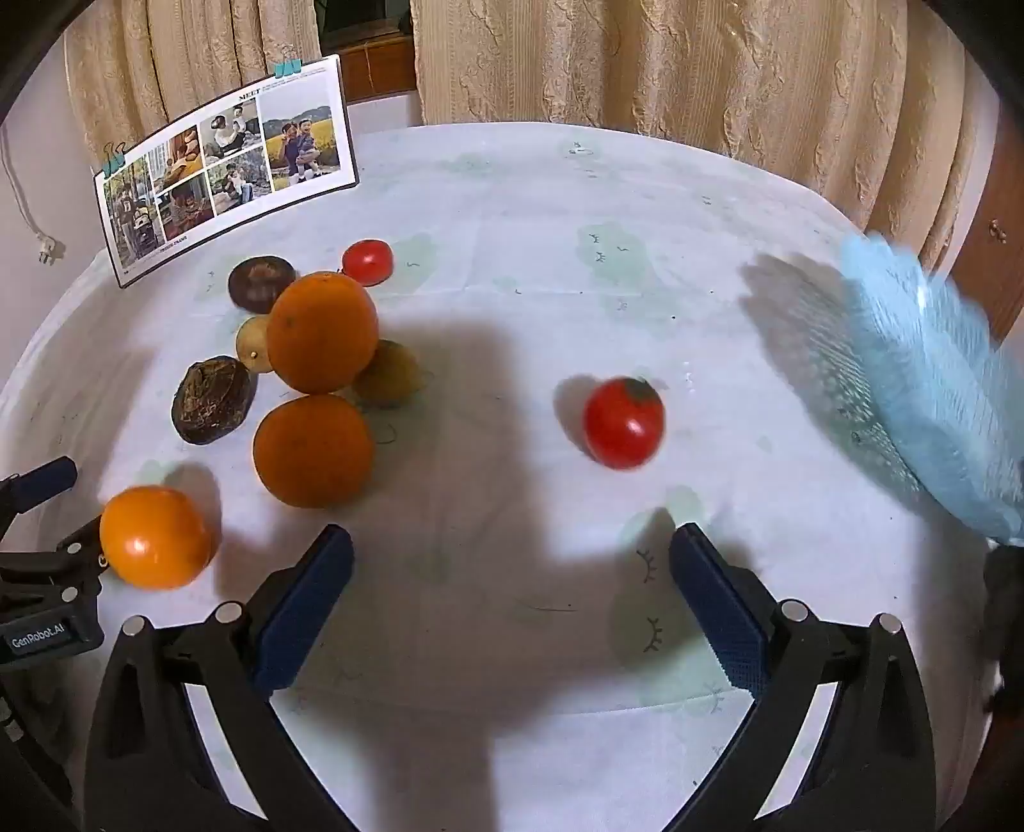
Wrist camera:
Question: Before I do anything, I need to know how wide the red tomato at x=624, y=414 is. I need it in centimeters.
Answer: 2.5cm, roughly.

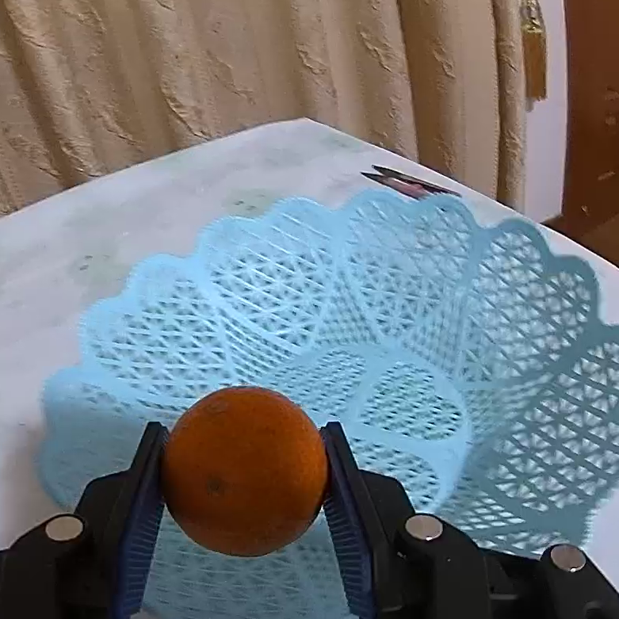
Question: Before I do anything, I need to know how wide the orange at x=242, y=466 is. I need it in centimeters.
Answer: 3.6cm, roughly.

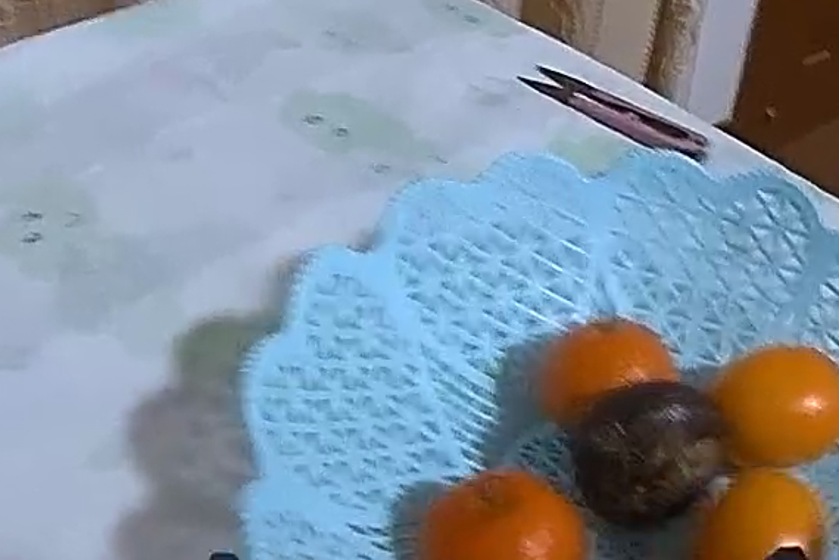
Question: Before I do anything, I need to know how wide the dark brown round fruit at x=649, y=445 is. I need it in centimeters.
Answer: 3.9cm, roughly.

